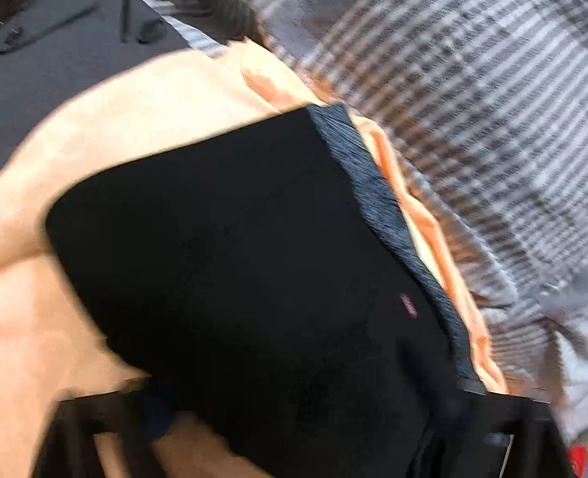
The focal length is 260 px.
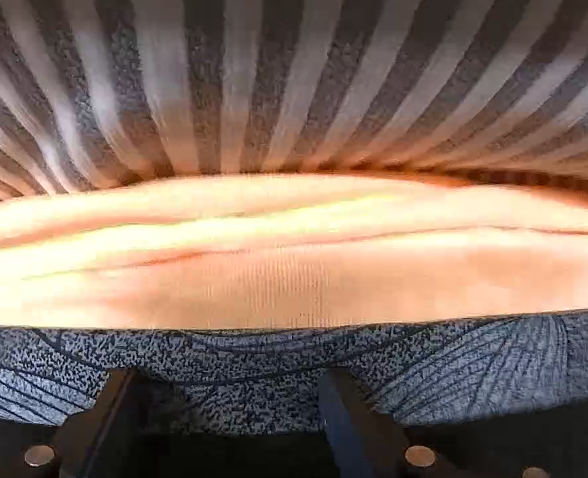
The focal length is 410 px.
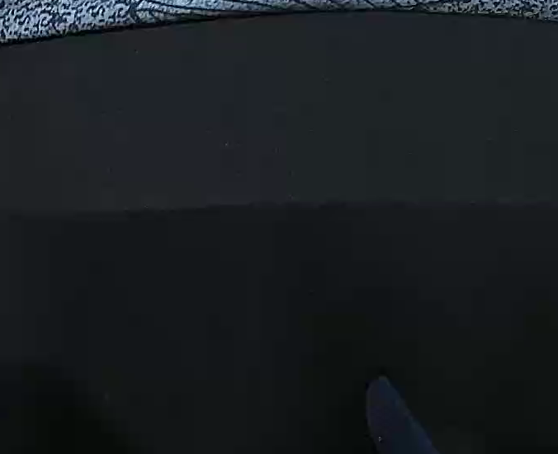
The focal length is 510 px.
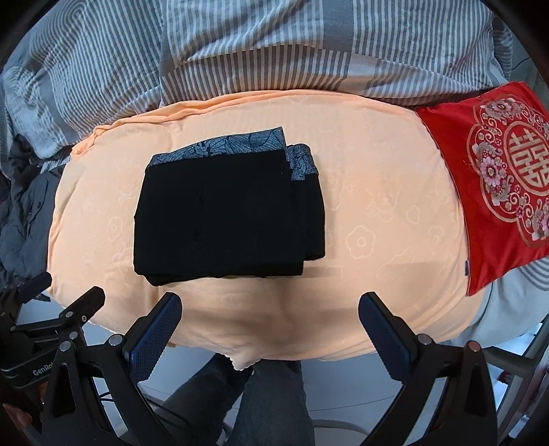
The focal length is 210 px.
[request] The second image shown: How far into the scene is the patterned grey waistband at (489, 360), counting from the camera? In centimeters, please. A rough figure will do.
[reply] roughly 13 cm
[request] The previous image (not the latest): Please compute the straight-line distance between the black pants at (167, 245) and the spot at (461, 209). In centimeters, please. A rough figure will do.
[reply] roughly 9 cm
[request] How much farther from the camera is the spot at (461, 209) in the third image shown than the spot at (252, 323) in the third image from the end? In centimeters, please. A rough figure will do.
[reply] 3 cm
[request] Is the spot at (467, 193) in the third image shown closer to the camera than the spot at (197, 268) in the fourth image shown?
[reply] yes
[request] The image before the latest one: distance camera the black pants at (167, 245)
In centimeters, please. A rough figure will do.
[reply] roughly 14 cm
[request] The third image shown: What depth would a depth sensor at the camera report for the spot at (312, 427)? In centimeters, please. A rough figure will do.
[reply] roughly 13 cm
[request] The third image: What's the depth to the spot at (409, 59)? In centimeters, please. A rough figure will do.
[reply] roughly 16 cm
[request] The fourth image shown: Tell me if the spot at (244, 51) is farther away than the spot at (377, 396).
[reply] no
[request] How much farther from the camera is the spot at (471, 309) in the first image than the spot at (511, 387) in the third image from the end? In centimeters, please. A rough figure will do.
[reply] 10 cm
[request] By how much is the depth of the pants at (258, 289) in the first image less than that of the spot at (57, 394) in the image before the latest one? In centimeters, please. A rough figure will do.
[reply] 2 cm
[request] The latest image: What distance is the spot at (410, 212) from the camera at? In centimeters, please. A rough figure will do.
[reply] roughly 29 cm
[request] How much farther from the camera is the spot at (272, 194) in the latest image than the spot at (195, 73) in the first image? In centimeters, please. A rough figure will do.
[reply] 11 cm
